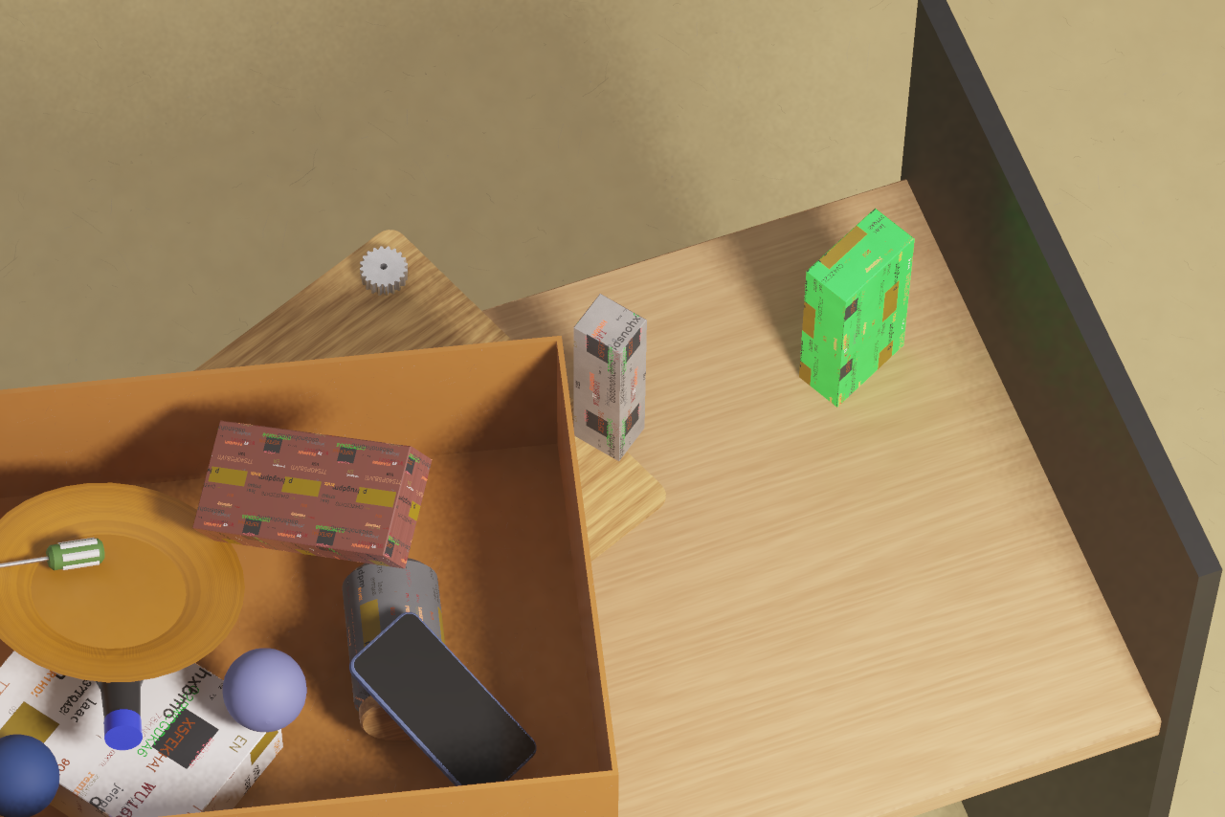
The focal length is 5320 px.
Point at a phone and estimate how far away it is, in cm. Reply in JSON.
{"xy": [441, 704], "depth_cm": 425.0}
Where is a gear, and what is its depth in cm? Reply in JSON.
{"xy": [384, 271], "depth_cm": 453.0}
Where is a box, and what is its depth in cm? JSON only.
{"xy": [856, 307], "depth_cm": 436.4}
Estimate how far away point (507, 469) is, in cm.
444.6
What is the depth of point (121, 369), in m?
5.364
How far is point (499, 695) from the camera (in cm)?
433.8
